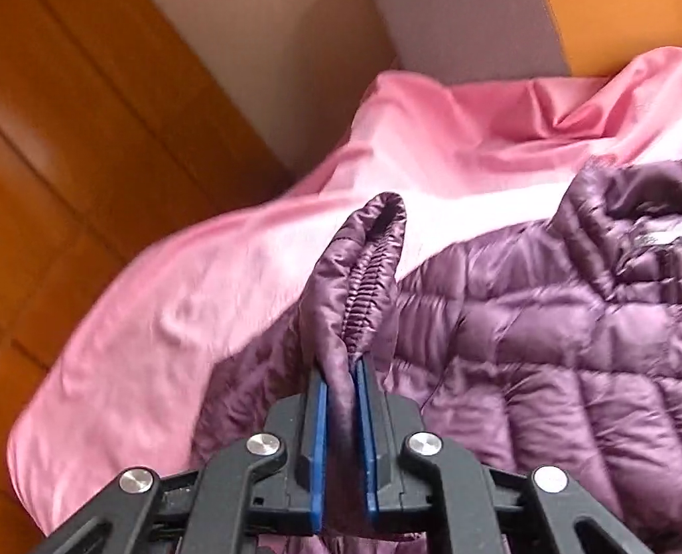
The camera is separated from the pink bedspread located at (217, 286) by 0.555 meters.
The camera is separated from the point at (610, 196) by 0.262 meters.
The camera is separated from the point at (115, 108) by 1.094 meters.
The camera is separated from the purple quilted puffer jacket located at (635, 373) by 0.177 meters.
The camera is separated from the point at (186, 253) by 0.683 meters.
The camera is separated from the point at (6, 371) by 0.812 meters.
